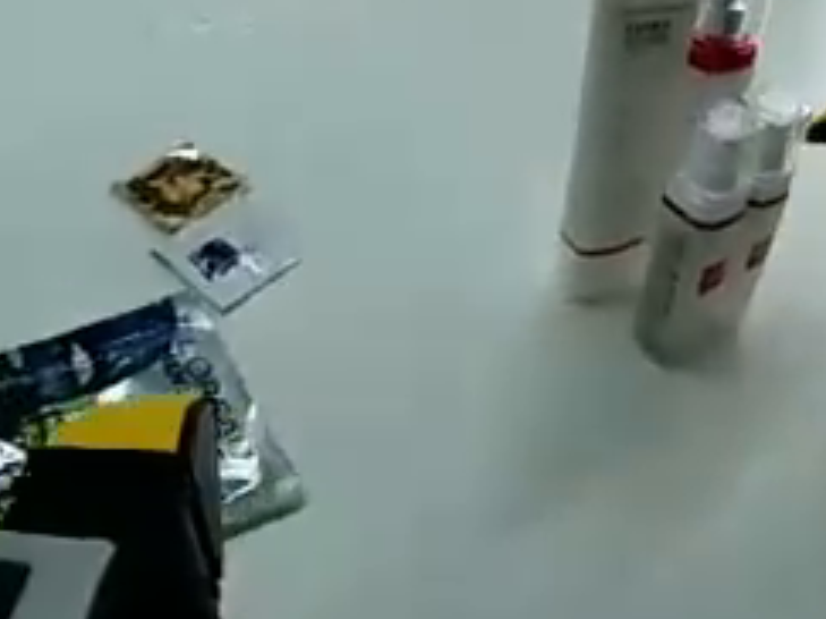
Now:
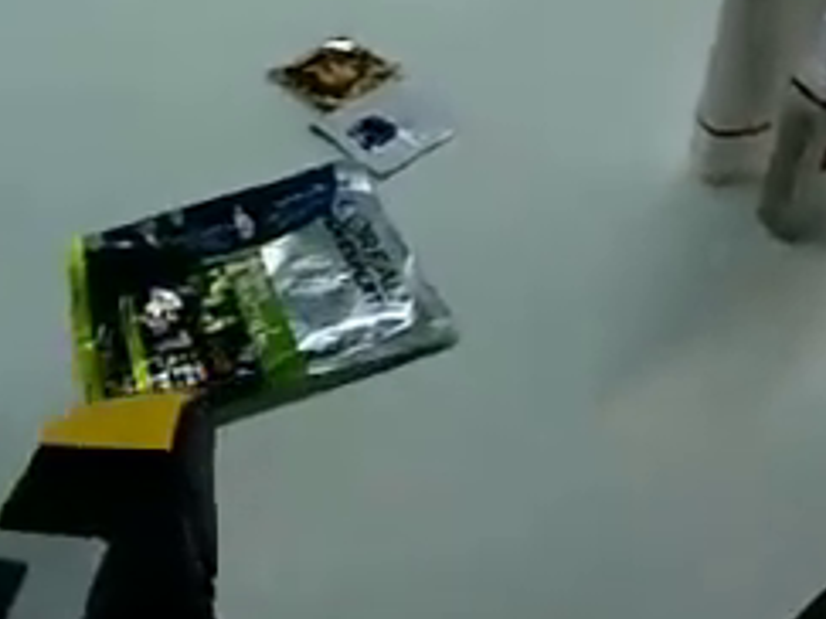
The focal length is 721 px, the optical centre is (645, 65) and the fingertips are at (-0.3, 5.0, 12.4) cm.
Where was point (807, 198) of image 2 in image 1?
[686, 320]
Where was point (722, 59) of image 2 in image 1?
[584, 171]
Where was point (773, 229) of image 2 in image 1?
[650, 353]
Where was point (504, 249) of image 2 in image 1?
[358, 391]
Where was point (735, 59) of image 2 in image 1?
[599, 171]
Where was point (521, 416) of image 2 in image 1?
[380, 586]
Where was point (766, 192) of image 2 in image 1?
[642, 310]
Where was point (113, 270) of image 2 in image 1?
out of view
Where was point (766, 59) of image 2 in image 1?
[633, 169]
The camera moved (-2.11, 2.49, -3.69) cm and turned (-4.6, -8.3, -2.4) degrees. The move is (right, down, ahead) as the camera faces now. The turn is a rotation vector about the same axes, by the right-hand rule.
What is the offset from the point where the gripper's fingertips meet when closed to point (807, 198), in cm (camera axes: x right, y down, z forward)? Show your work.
In image 1: (686, 320)
Lens distortion: too large to triangulate
Depth by eye ≈ 34.5 cm
Right of the camera ≈ 8.0 cm
Down from the camera ≈ 6.6 cm
From the fingertips = (right, down, depth) - fingertips = (8.0, 6.6, 34.5) - (-0.3, 5.0, 12.4) = (8.3, 1.6, 22.1) cm
Is that point where the fingertips would close? no
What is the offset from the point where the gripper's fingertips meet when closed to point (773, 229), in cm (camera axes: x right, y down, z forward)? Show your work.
In image 1: (650, 353)
Lens distortion: too large to triangulate
Depth by eye ≈ 36.0 cm
Right of the camera ≈ 6.6 cm
Down from the camera ≈ 8.4 cm
From the fingertips = (right, down, depth) - fingertips = (6.6, 8.4, 36.0) - (-0.3, 5.0, 12.4) = (6.9, 3.4, 23.6) cm
Is that point where the fingertips would close? no
